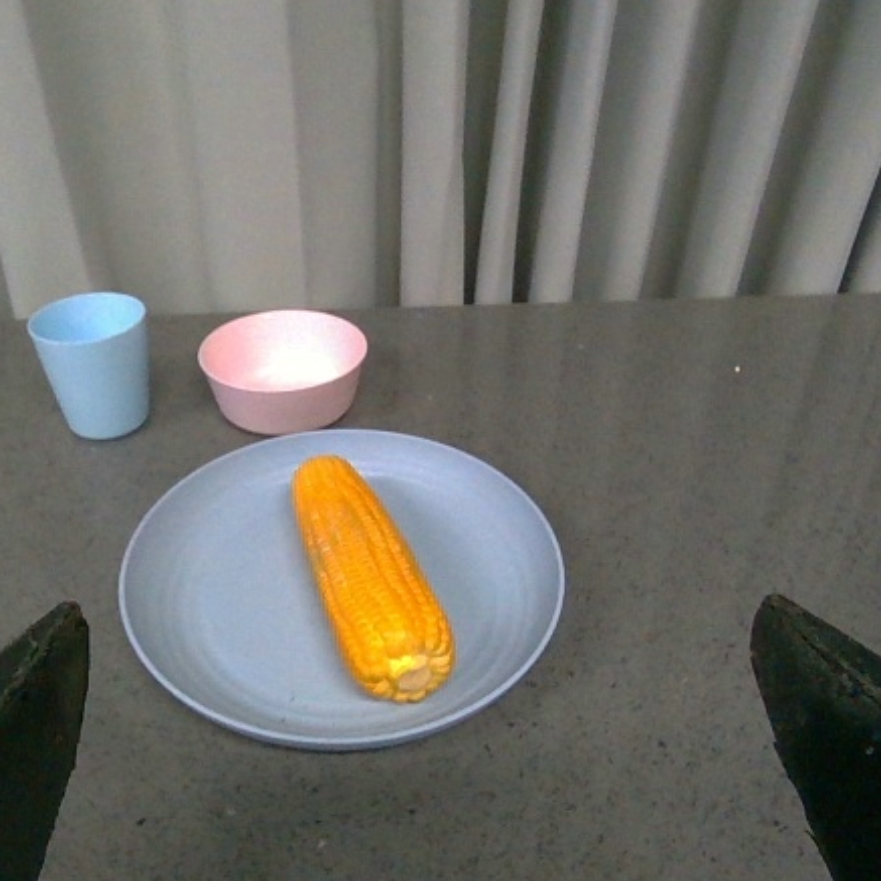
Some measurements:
Prompt: Say the depth of the plate @ (x=210, y=613). Use cm. Answer in JSON.
Response: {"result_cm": 40.9}

Prompt: Would the corn @ (x=367, y=575) make it through a 10 centimeters-wide passage? Answer in JSON.
Response: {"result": true}

Prompt: Tell me how far into the scene the corn @ (x=367, y=575) sits, measured from the camera. Use cm. Answer in JSON.
Response: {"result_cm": 36.9}

Prompt: Distance between the corn @ (x=367, y=575) and the plate @ (x=210, y=613) please
Use cm. Answer in JSON.
Response: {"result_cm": 9.3}

